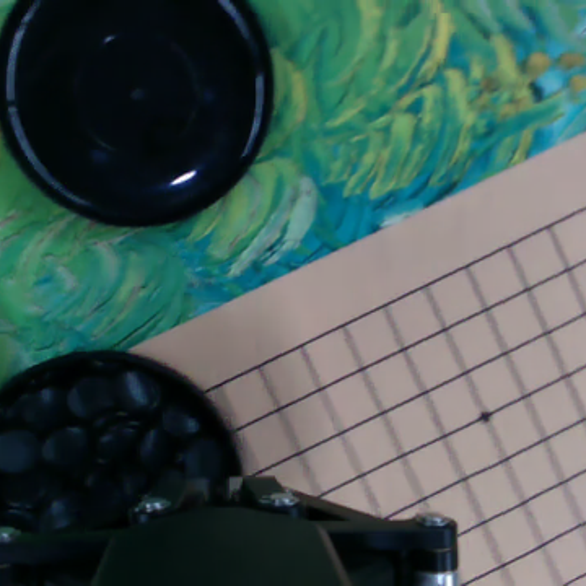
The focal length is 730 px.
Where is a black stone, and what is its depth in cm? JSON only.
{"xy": [12, 454], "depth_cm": 32.0}
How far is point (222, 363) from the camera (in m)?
0.361
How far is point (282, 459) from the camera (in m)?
0.363
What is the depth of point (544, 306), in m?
0.368
